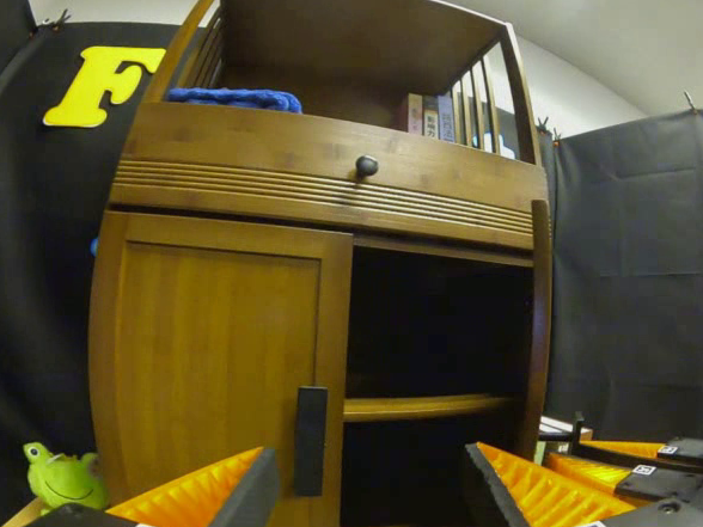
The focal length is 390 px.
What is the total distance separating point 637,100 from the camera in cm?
216.7

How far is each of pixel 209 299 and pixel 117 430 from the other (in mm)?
206

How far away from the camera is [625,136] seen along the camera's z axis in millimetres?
1097

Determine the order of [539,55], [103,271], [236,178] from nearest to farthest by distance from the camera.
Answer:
[103,271] → [236,178] → [539,55]

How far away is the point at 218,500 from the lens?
0.322 feet

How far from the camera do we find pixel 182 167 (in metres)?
0.402

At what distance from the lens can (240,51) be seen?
0.794 meters

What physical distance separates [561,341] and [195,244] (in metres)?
1.258

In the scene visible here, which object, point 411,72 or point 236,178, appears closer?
point 236,178

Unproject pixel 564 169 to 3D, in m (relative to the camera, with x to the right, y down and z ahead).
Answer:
(0.848, -0.435, 1.318)

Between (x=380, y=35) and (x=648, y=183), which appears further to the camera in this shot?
(x=648, y=183)

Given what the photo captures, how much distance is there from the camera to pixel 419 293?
797mm

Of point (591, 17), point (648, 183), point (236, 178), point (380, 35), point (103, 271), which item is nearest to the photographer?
point (103, 271)

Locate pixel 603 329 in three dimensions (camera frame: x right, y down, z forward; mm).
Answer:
(845, 249, 1070)

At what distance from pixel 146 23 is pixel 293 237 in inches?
47.38

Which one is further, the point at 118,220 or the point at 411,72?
the point at 411,72

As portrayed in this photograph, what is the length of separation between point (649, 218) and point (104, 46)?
6.206 feet

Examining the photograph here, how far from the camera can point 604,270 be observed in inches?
43.77

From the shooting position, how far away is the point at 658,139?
98.4cm

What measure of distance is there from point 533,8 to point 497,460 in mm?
2597

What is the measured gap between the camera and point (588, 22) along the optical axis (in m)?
1.576

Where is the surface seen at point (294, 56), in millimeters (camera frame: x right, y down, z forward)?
(-146, -584, 818)

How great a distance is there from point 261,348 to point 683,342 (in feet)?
3.977
